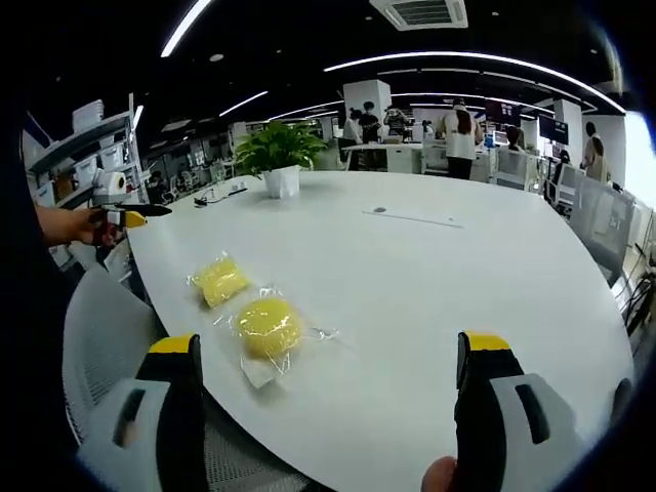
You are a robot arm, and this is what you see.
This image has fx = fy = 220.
Given pixel <332, 134> and pixel <502, 141>, the farther one from the lens is pixel <332, 134>.
The image puts pixel <416, 299> at a depth of 0.30 meters.
In this image, the depth of pixel <429, 354> is roughly 0.21 meters.
The distance from the camera to pixel <312, 109> is 5.51 meters.
